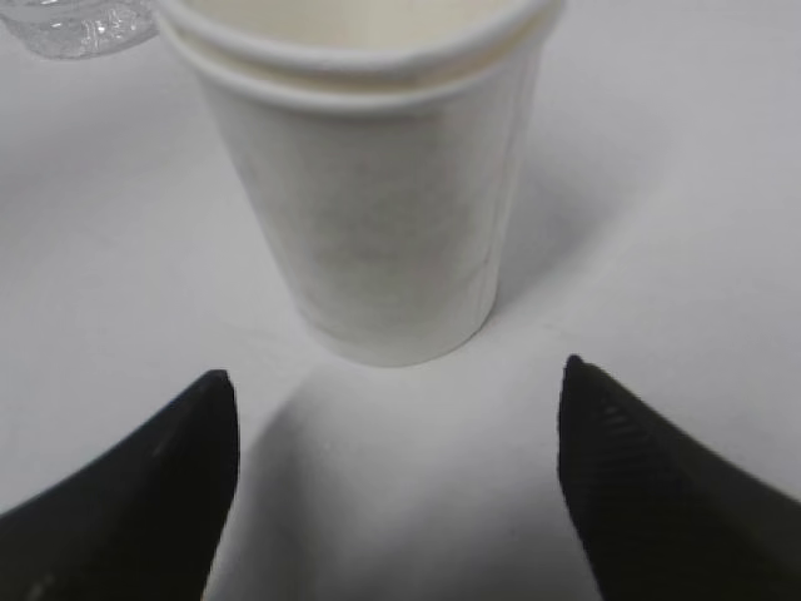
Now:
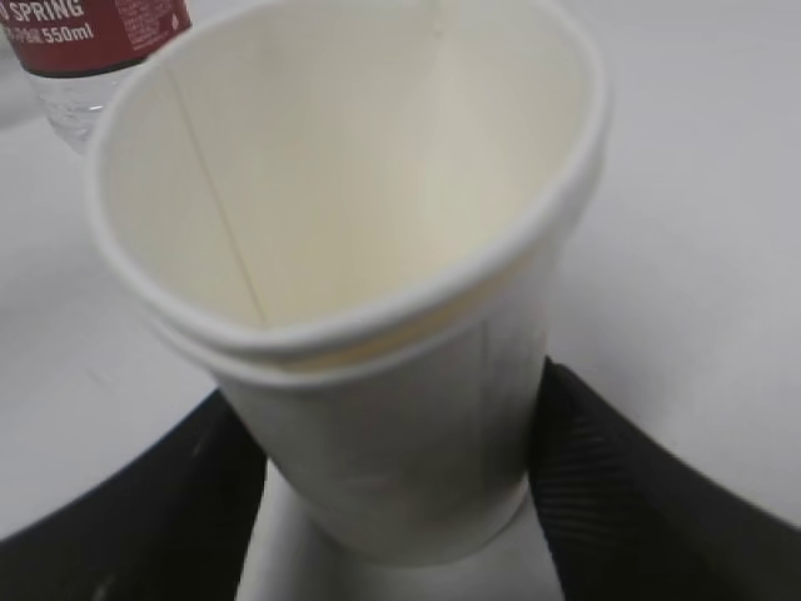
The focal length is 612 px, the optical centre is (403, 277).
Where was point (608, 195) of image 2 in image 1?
[539, 75]
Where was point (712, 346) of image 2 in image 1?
[627, 184]
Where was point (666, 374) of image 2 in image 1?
[591, 207]
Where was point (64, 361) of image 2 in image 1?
[64, 236]
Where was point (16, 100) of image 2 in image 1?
out of view
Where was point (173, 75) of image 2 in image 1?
out of view
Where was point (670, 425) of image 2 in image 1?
[595, 241]
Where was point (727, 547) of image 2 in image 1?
on the gripper
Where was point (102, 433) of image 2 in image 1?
[115, 288]
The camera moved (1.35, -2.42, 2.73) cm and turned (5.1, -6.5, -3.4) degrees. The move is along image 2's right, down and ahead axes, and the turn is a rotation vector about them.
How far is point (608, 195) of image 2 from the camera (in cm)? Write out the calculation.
Same point in image 1: (539, 75)
Lens distortion: small
With the camera's turn undone = (539, 75) rotated by (-5.1, 6.5, 3.4) degrees = (620, 139)
Parallax in y = 139 - 195 = -56 px
Pixels from centre = 139 - 277 = -138 px
Depth = (focal length · move down - pixels from centre · move ahead) / parallax = (612 · (-2.42) - (-138) · 2.73) / (-56) = (-1481.04 - (-376.74)) / (-56) = -1104.3 / (-56) = 19.7 cm
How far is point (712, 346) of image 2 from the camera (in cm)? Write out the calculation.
Same point in image 1: (627, 184)
Lens distortion: small
With the camera's turn undone = (627, 184) rotated by (-5.1, 6.5, 3.4) degrees = (711, 252)
Parallax in y = 252 - 346 = -94 px
Pixels from centre = 252 - 277 = -25 px
Depth = (focal length · move down - pixels from centre · move ahead) / parallax = (612 · (-2.42) - (-25) · 2.73) / (-94) = (-1481.04 - (-68.25)) / (-94) = -1412.79 / (-94) = 15.0 cm
